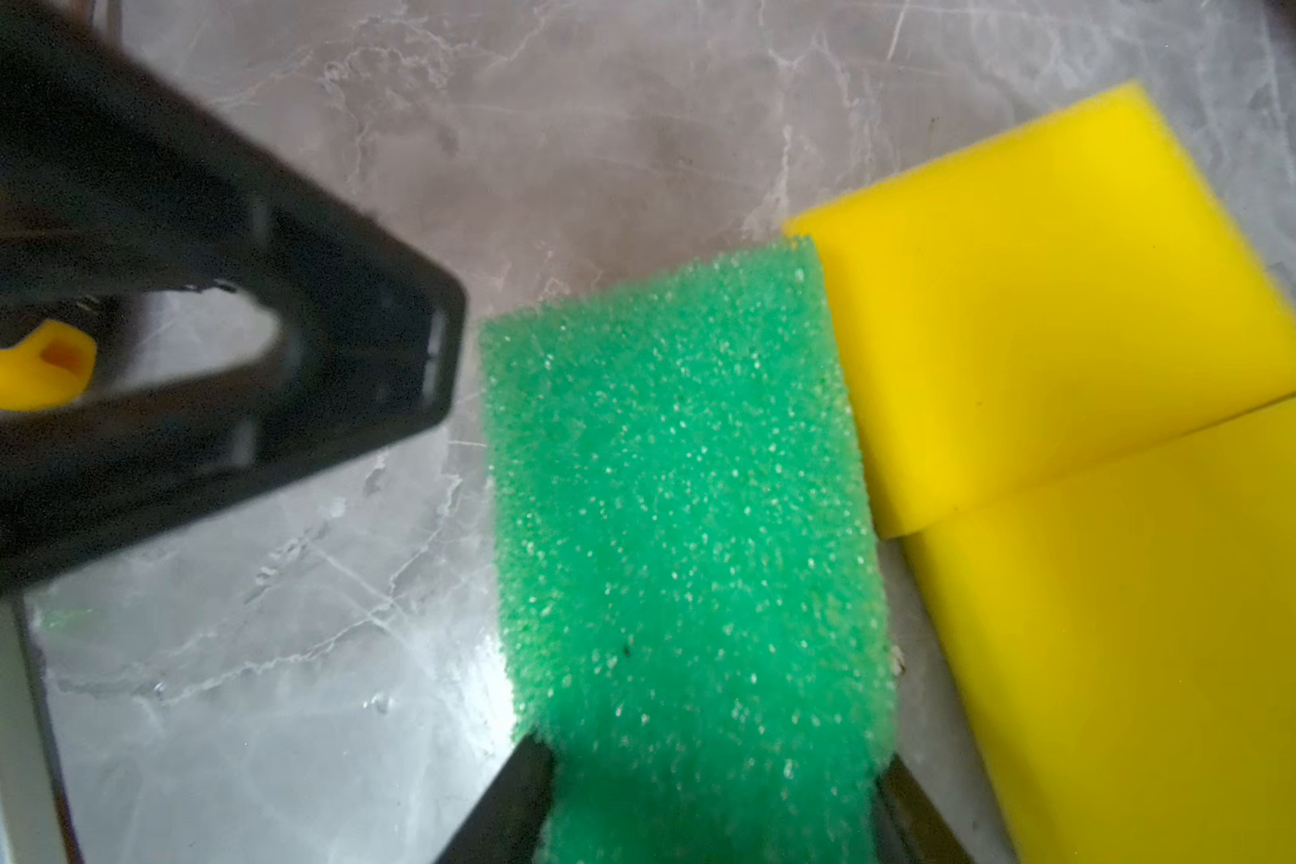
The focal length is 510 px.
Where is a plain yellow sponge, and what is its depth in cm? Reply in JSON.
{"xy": [1062, 318], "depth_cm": 10.5}
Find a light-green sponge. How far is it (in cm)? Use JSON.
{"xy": [697, 613], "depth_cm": 8.3}
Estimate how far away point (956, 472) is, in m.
0.101
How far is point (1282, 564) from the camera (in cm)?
8.8
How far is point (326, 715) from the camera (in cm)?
13.1
